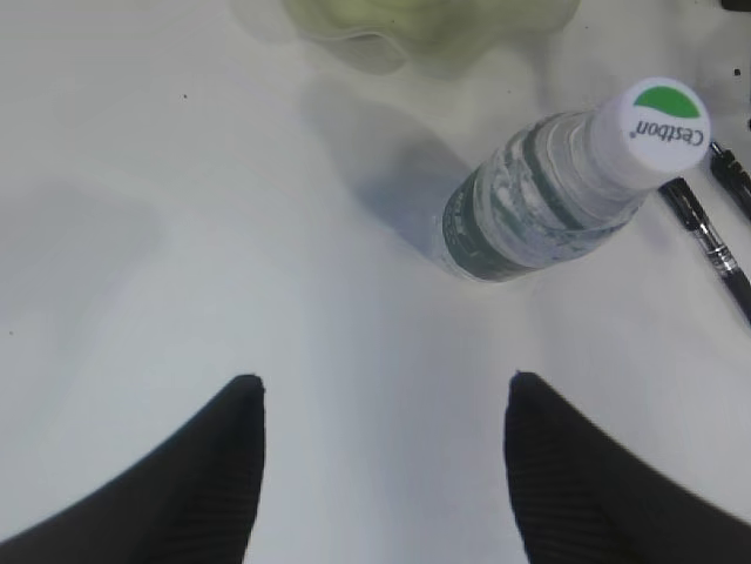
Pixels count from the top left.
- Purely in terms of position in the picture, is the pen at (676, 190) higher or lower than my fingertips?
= higher
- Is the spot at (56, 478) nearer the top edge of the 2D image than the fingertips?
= no
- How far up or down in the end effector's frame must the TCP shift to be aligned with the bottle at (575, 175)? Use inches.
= 1.2 up
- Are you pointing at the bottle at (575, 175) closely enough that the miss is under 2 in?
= no
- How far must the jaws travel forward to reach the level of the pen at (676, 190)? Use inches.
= 9.9
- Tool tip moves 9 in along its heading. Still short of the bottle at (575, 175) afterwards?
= no
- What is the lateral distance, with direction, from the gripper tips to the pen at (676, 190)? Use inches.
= 7.1 to the right
